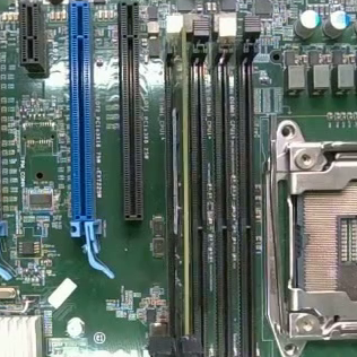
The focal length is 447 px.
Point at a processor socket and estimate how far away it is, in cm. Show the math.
Position in the image: (354, 237)
Endpoints: (355, 143), (356, 338)
Apparent span = √((356 − 355)² + (338 − 143)²) = 195 px
Physical span ≈ 8.4 cm
Distance from the camera = focal length × physical span ÷ apparent span = 447 × 8.4 ÷ 195 = 19.3 cm
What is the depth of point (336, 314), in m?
0.189
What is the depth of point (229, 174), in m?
0.191
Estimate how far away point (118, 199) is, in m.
0.193
